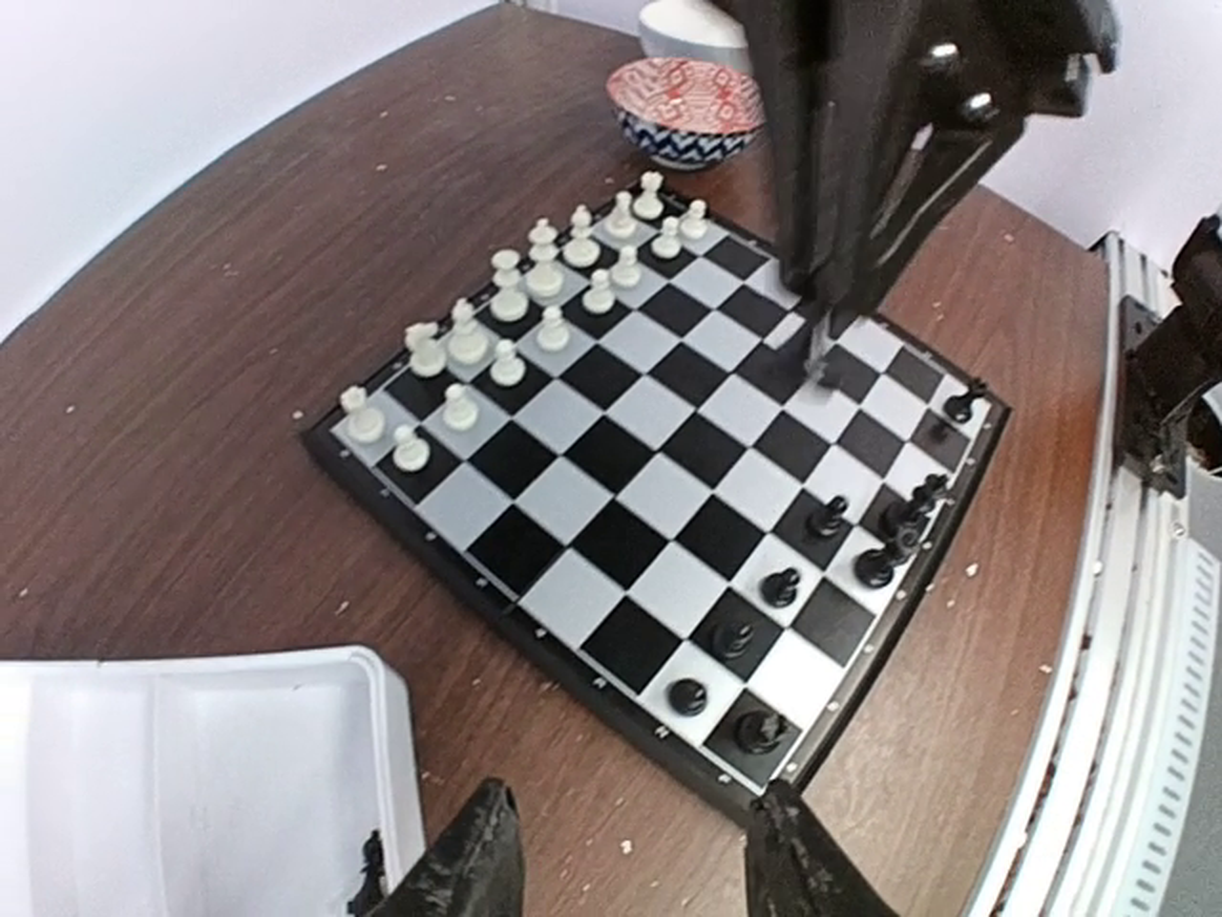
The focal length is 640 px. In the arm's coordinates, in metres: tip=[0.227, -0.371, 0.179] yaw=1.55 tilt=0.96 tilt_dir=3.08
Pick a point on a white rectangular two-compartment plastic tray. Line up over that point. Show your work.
White rectangular two-compartment plastic tray: at (176, 788)
Where the gripper would land: (605, 818)
Error right in the image ≈ -0.183 m
Error up in the image ≈ -0.012 m, ignoring height (the point only appears above the landing spot because of the viewpoint)
Image right, in the arm's axes = (cos(yaw), sin(yaw)) = (cos(1.55), sin(1.55)) = (0.021, 1.000)
Image up, in the arm's axes = (-sin(yaw), cos(yaw)) = (-1.000, 0.021)
Move = error right × image right + error up × image up = -0.183 × (0.021, 1.000) + (-0.012) × (-1.000, 0.021) = (0.008, -0.183) m
New position = tip + move = (0.227, -0.371) + (0.008, -0.183) = (0.235, -0.554) m
Distance to move = √(0.008² + (-0.183)²) = 0.183 m
Lined up before the move (within 0.02 m)? 0.183 ≥ 0.02, so no
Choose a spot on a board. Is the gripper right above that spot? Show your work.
Board: at (621, 497)
Where the gripper would land: (605, 818)
Error right in the image ≈ 0.004 m
Error up in the image ≈ 0.138 m
Image right, in the arm's axes = (cos(yaw), sin(yaw)) = (cos(1.55), sin(1.55)) = (0.021, 1.000)
Image up, in the arm's axes = (-sin(yaw), cos(yaw)) = (-1.000, 0.021)
Move = error right × image right + error up × image up = 0.004 × (0.021, 1.000) + 0.138 × (-1.000, 0.021) = (-0.138, 0.007) m
New position = tip + move = (0.227, -0.371) + (-0.138, 0.007) = (0.089, -0.364) m
Distance to move = √((-0.138)² + 0.007²) = 0.138 m
Lined up (within 0.02 m)? 0.138 ≥ 0.02, so no
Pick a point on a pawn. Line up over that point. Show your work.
Pawn: at (600, 297)
Where the gripper would land: (605, 818)
Error right in the image ≈ -0.010 m
Error up in the image ≈ 0.254 m
Image right, in the arm's axes = (cos(yaw), sin(yaw)) = (cos(1.55), sin(1.55)) = (0.021, 1.000)
Image up, in the arm's axes = (-sin(yaw), cos(yaw)) = (-1.000, 0.021)
Move = error right × image right + error up × image up = -0.010 × (0.021, 1.000) + 0.254 × (-1.000, 0.021) = (-0.254, -0.005) m
New position = tip + move = (0.227, -0.371) + (-0.254, -0.005) = (-0.027, -0.376) m
Distance to move = √((-0.254)² + (-0.005)²) = 0.254 m
Lined up before the move (within 0.02 m)? 0.254 ≥ 0.02, so no
